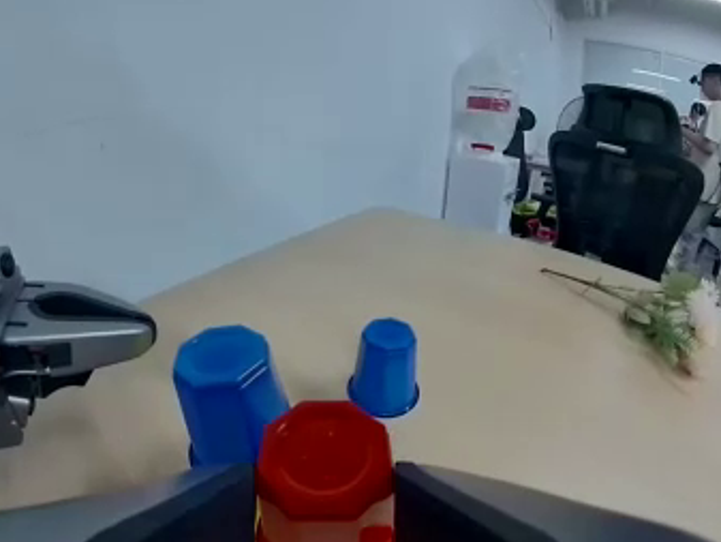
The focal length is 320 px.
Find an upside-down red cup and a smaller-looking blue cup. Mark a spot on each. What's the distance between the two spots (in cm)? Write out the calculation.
Upside-down red cup: pixel (324, 508), depth ≈ 9.1 cm
Smaller-looking blue cup: pixel (386, 367), depth ≈ 27.6 cm
Gap in the image plane ≈ 5.7 cm
Depth gap = 27.6 - 9.1 = 18.5 cm
Total distance = √(gap in the image plane² + depth gap²) = √(5.7² + 18.5²) = 19.4 cm
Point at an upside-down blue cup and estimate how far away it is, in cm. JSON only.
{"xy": [227, 388], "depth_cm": 13.4}
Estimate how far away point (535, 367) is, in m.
0.34
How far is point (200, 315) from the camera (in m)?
0.46
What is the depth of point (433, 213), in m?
1.48
